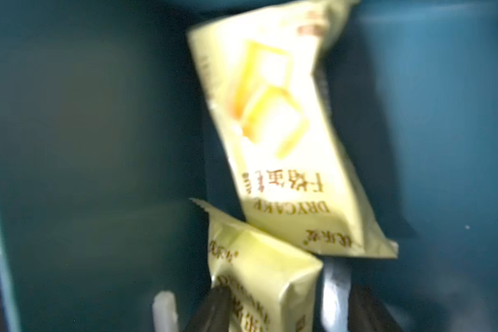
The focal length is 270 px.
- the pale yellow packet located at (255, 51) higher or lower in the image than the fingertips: higher
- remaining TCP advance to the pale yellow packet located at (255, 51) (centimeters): 2.2
